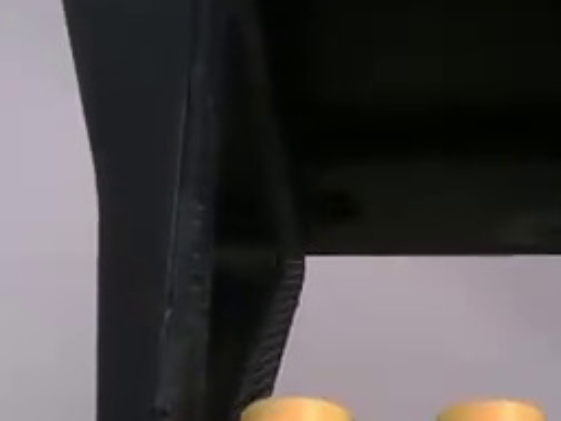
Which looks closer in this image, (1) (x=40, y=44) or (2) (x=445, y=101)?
(2) (x=445, y=101)

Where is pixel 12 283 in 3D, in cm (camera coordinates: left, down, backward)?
(11.4, 3.3, -38.5)

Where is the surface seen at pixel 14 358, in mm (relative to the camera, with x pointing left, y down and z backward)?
(106, 60, -355)

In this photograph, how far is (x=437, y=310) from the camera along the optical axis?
444 millimetres

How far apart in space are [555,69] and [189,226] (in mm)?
61

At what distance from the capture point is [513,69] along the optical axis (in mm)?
115

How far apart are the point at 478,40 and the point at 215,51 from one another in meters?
0.039

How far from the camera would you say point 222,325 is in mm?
101

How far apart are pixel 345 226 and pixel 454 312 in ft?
1.059

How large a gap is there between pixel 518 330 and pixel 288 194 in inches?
13.72

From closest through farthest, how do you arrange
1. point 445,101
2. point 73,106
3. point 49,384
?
point 445,101 < point 49,384 < point 73,106

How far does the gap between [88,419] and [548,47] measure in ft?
0.903

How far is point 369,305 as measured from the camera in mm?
432

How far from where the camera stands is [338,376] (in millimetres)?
391

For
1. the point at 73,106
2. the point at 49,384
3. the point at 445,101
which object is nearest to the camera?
the point at 445,101

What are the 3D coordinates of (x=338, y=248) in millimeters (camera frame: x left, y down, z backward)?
(-10, 6, -142)

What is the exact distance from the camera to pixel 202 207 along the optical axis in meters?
0.079

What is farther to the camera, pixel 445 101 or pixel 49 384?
pixel 49 384

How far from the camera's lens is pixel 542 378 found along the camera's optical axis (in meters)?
0.423

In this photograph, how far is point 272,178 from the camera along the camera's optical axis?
0.121 meters

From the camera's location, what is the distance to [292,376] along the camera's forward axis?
0.384 m

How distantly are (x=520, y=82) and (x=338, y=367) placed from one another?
294 millimetres
